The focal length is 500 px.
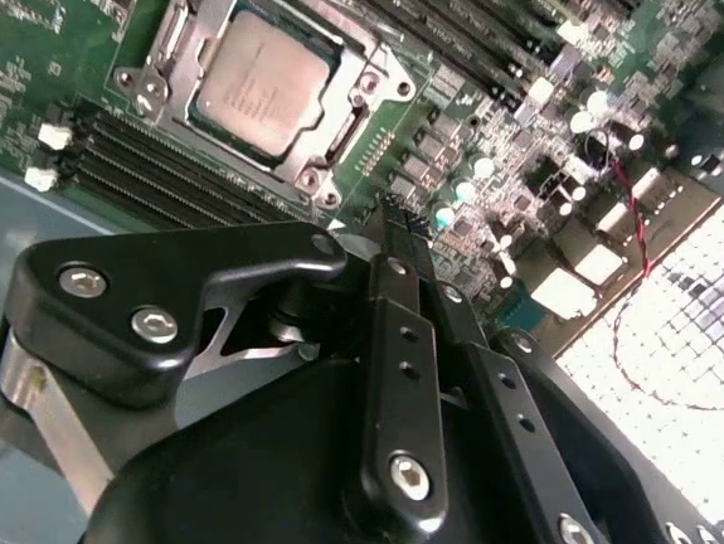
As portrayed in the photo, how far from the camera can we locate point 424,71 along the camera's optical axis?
7.60 inches

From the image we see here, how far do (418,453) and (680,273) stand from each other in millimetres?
258

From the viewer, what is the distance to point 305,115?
19.4cm

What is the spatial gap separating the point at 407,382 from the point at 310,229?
0.049 meters

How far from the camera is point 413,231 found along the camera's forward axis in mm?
150

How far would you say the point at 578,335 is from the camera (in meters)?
0.215

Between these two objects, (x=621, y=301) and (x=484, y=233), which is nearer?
(x=621, y=301)

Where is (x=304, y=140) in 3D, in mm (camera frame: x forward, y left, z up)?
(200, 23, 53)

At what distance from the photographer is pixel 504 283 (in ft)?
0.752

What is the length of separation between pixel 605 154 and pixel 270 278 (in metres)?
0.157

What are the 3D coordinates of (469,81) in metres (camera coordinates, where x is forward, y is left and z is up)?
(0.195, -0.042, 0.075)

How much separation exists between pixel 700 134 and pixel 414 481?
0.677 ft

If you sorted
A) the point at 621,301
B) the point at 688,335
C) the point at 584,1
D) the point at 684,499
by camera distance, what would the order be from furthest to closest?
the point at 688,335 → the point at 621,301 → the point at 584,1 → the point at 684,499

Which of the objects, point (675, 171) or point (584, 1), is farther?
point (675, 171)

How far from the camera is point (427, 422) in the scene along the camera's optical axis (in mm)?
73

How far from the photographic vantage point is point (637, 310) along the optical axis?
27.8 cm

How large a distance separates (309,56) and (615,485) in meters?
0.164

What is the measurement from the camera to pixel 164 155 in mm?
208

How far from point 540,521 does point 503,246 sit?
0.166 meters

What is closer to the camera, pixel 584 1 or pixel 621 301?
pixel 584 1

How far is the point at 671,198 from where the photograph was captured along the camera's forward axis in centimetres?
20.3

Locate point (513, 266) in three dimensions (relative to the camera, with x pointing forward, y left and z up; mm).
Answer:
(235, -71, 3)

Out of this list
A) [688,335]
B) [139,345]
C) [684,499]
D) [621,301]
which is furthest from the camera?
[688,335]
